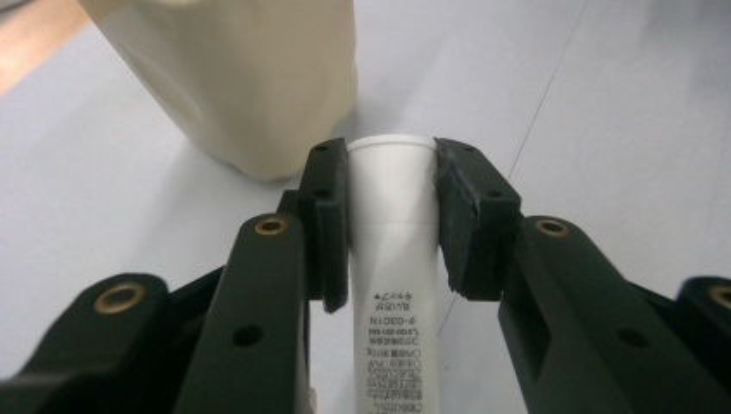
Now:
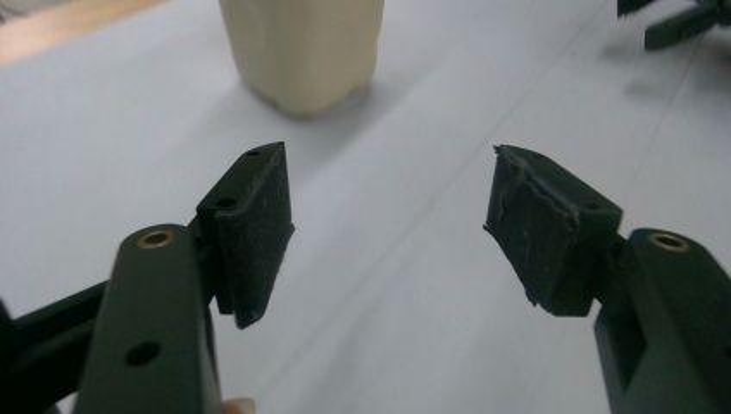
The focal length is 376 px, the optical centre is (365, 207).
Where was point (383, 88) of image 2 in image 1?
[371, 110]
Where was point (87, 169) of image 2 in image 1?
[22, 322]
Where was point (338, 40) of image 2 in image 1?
[301, 87]
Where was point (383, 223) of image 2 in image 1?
hidden
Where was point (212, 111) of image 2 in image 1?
[163, 194]
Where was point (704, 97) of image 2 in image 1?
out of view
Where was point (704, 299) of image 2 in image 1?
on the gripper
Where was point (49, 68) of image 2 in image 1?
out of view
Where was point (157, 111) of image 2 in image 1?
[94, 210]
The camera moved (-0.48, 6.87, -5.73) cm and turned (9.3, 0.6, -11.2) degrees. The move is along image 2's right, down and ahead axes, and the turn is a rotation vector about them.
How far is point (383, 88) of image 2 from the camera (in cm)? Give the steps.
In image 1: (371, 110)
Lens distortion: small
Corrected for the turn = (371, 110) rotated by (-9.3, -0.6, 11.2) degrees = (379, 175)
Shift in y = 175 - 88 = 87 px
Pixels from centre = 175 - 207 = -32 px
Depth = (focal length * move down - pixels from centre * move ahead) / shift = (376 * 6.87 - (-32) * (-5.73)) / 87 = (2583.12 - 183.36) / 87 = 2399.76 / 87 = 27.6 cm
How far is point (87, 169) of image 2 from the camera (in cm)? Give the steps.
In image 1: (22, 322)
Lens distortion: small
Corrected for the turn = (22, 322) rotated by (-9.3, -0.6, 11.2) degrees = (-26, 318)
Shift in y = 318 - 169 = 149 px
Pixels from centre = 318 - 207 = 111 px
Depth = (focal length * move down - pixels from centre * move ahead) / shift = (376 * 6.87 - 111 * (-5.73)) / 149 = (2583.12 - (-636.03)) / 149 = 3219.15 / 149 = 21.6 cm
